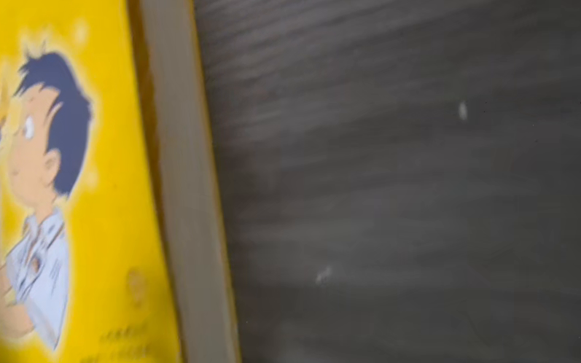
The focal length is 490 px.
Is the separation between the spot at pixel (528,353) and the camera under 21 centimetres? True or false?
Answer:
True
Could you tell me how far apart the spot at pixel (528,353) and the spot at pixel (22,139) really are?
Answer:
Around 14 centimetres.
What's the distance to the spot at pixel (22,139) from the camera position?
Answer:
15 centimetres or so.
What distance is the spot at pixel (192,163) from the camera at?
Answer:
The depth is 13 centimetres.
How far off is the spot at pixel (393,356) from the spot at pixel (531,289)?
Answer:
Approximately 3 centimetres.
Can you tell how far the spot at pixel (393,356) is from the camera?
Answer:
11 centimetres or so.
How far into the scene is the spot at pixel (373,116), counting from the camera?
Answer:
I'd estimate 11 centimetres.
